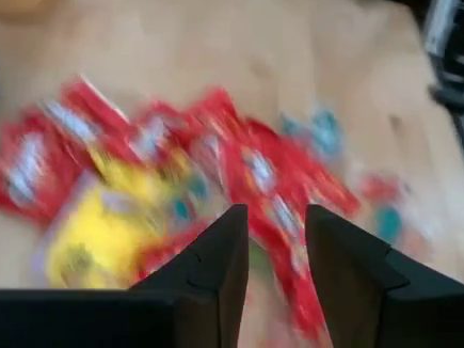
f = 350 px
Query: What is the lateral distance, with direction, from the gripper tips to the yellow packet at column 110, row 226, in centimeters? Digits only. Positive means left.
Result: 11.5
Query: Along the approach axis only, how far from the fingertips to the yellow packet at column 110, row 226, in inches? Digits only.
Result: 5.0
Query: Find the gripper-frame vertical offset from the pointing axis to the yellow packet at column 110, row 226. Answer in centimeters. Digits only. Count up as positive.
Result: -7.9
